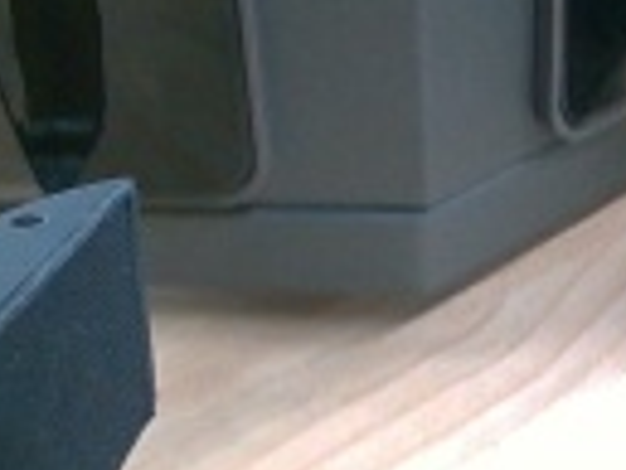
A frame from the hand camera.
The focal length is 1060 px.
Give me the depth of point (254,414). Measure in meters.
0.210 meters.
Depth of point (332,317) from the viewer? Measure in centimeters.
22.9 centimeters.
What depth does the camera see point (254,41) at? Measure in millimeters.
176 millimeters.
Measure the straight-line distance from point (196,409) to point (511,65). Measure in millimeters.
90 millimeters.
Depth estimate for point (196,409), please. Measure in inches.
8.4 inches.
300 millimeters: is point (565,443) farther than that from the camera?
Nope.
